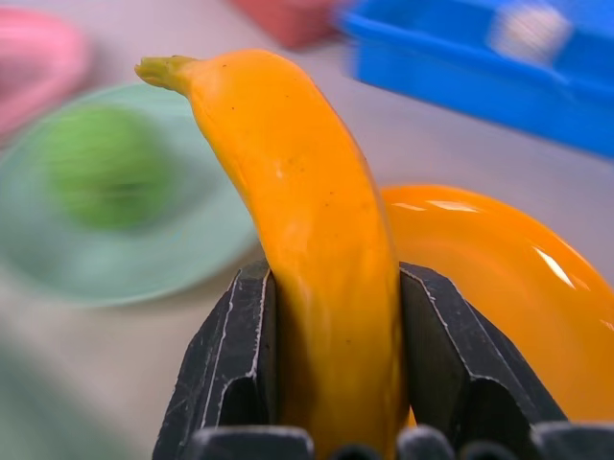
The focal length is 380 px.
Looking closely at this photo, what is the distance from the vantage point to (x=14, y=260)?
0.21 meters

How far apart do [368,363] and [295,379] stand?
0.01m

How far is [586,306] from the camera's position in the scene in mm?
215

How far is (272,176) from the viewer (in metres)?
0.09

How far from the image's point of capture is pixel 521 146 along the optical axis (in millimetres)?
312

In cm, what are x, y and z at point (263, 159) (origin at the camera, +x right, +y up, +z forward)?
(-0.9, 1.6, 8.7)

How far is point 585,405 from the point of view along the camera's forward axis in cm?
19.1

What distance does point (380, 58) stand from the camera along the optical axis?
12.75 inches

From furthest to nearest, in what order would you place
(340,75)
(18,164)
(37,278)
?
(340,75)
(18,164)
(37,278)

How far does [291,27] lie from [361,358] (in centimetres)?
36.2

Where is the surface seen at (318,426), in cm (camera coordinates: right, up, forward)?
(0.3, -3.7, 7.1)

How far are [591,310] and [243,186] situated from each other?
222 millimetres

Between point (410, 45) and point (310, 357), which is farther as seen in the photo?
point (410, 45)

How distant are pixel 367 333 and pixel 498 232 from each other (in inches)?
8.11

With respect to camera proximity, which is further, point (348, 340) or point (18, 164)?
point (18, 164)

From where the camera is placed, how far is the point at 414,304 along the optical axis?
0.07 meters

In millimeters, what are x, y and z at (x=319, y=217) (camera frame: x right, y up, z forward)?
(3, 3, 80)

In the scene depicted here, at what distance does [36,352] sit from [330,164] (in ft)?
0.65

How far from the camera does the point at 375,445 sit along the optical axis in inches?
2.80

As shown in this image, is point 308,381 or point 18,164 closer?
point 308,381

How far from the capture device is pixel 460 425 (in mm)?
61

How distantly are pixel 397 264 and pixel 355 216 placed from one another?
0.048 ft

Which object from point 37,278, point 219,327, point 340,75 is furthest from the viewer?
point 340,75
